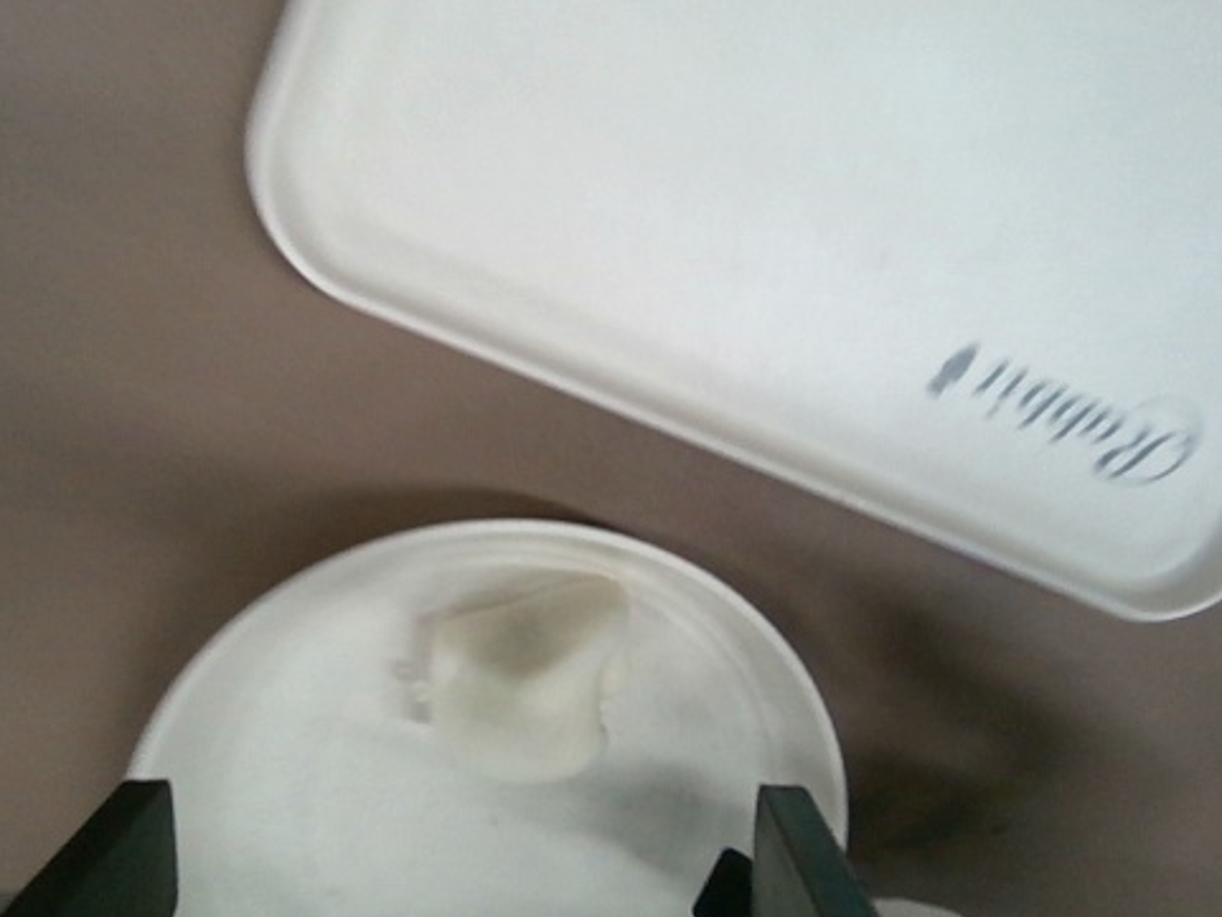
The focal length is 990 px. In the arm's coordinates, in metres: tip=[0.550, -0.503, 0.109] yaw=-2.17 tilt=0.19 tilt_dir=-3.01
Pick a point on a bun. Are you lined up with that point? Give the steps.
Bun: at (527, 674)
Where the gripper would land: (438, 617)
Gap right in the picture ≈ 0.023 m
Gap up in the picture ≈ -0.016 m
Picture right, in the arm's axes = (cos(yaw), sin(yaw)) = (cos(-2.17), sin(-2.17)) = (-0.564, -0.826)
Picture up, in the arm's axes = (-sin(yaw), cos(yaw)) = (0.826, -0.564)
Move = gap right × picture right + gap up × picture up = 0.023 × (-0.564, -0.826) + (-0.016) × (0.826, -0.564) = (-0.026, -0.010) m
New position = tip + move = (0.550, -0.503) + (-0.026, -0.010) = (0.524, -0.513) m
Distance to move = √((-0.026)² + (-0.010)²) = 0.028 m
Lined up (within 0.02 m)? 0.028 ≥ 0.02, so no
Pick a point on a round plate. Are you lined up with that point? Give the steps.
Round plate: at (313, 890)
Where the gripper would land: (438, 617)
Gap right in the picture ≈ -0.040 m
Gap up in the picture ≈ -0.084 m
Picture right, in the arm's axes = (cos(yaw), sin(yaw)) = (cos(-2.17), sin(-2.17)) = (-0.564, -0.826)
Picture up, in the arm's axes = (-sin(yaw), cos(yaw)) = (0.826, -0.564)
Move = gap right × picture right + gap up × picture up = -0.040 × (-0.564, -0.826) + (-0.084) × (0.826, -0.564) = (-0.047, 0.080) m
New position = tip + move = (0.550, -0.503) + (-0.047, 0.080) = (0.503, -0.423) m
Distance to move = √((-0.047)² + 0.080²) = 0.093 m
Lined up (within 0.02 m)? 0.093 ≥ 0.02, so no
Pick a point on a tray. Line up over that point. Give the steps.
Tray: at (722, 181)
Where the gripper would land: (438, 617)
Gap right in the picture ≈ 0.076 m
Gap up in the picture ≈ 0.112 m
Picture right, in the arm's axes = (cos(yaw), sin(yaw)) = (cos(-2.17), sin(-2.17)) = (-0.564, -0.826)
Picture up, in the arm's axes = (-sin(yaw), cos(yaw)) = (0.826, -0.564)
Move = gap right × picture right + gap up × picture up = 0.076 × (-0.564, -0.826) + 0.112 × (0.826, -0.564) = (0.050, -0.126) m
New position = tip + move = (0.550, -0.503) + (0.050, -0.126) = (0.600, -0.629) m
Distance to move = √(0.050² + (-0.126)²) = 0.136 m
Lined up before moving (within 0.02 m)? 0.136 ≥ 0.02, so no
